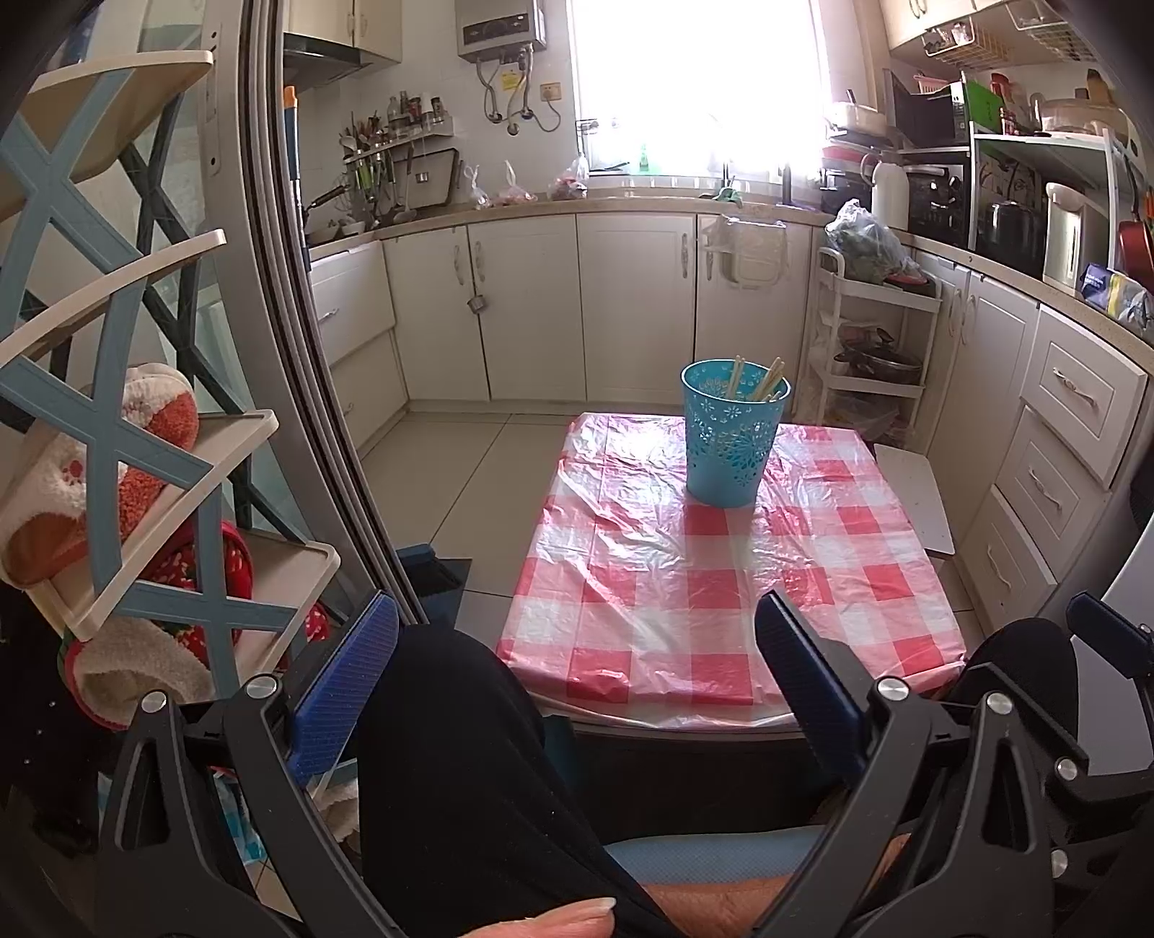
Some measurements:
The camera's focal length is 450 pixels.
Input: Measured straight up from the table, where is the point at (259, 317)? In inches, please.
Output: About 12.2 inches
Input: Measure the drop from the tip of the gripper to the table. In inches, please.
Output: About 10.2 inches
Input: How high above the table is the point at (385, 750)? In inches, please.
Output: About 4.2 inches
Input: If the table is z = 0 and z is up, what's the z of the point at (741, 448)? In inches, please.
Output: About 3.6 inches
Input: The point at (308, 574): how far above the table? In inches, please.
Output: About 2.9 inches
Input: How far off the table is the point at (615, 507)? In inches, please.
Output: About 0.0 inches
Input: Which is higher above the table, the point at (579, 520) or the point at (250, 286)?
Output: The point at (250, 286)
